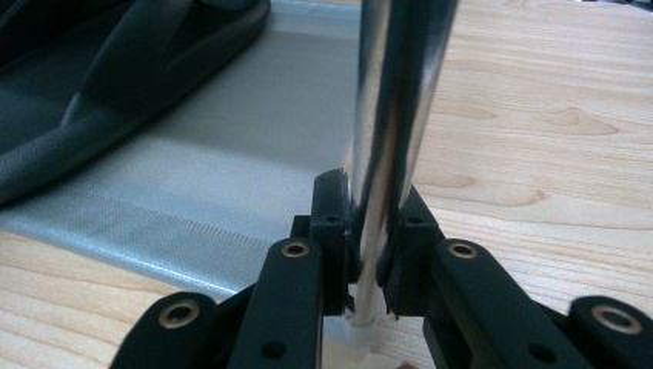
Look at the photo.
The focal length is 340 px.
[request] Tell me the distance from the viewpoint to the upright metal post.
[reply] The camera is 5.0 cm from the upright metal post.
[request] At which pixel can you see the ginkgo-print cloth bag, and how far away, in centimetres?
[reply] I'd need a view that shows the ginkgo-print cloth bag, and this one doesn't.
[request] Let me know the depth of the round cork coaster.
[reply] I can't tell, because I don't see any round cork coaster.
